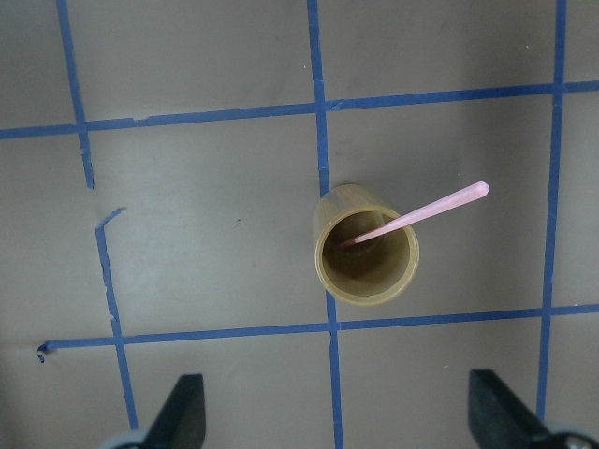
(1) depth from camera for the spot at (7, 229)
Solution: Roughly 467 mm.
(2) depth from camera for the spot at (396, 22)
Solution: Roughly 416 mm.
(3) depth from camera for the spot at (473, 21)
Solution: Roughly 415 mm.
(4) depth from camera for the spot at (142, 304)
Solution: Roughly 484 mm.
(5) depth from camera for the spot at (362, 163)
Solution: Roughly 446 mm.
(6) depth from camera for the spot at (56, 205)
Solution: Roughly 461 mm.
